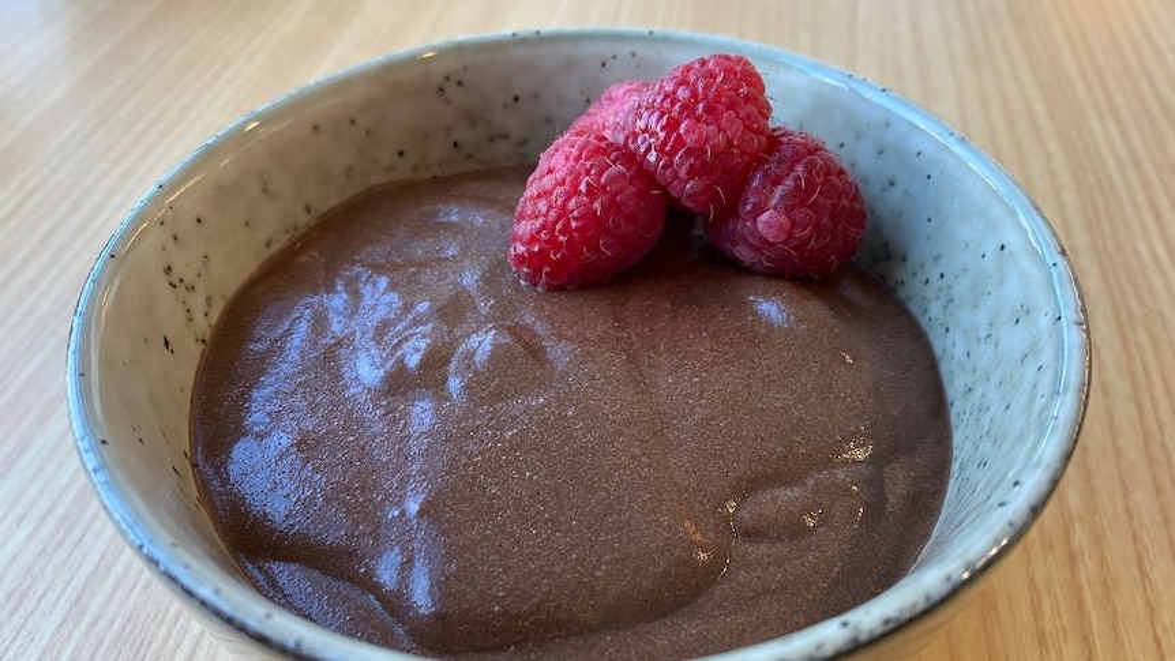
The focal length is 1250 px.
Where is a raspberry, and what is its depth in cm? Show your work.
Position in the image: (702, 130)
Edges: (679, 201), (727, 55)
Apparent size = √((727 − 679)² + (201 − 55)²) = 154 px
True size ≈ 2.0 cm
Depth = focal length × true size ÷ apparent size = 1250 × 2.0 ÷ 154 = 16.2 cm
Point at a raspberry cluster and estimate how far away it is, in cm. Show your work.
Position in the image: (689, 172)
Edges: (522, 196), (847, 172)
Apparent size = √((847 − 522)² + (196 − 172)²) = 326 px
True size ≈ 4.4 cm
Depth = focal length × true size ÷ apparent size = 1250 × 4.4 ÷ 326 = 16.9 cm
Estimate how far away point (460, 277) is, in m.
0.173
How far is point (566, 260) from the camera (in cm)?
16.7
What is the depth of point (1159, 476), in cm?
17.3
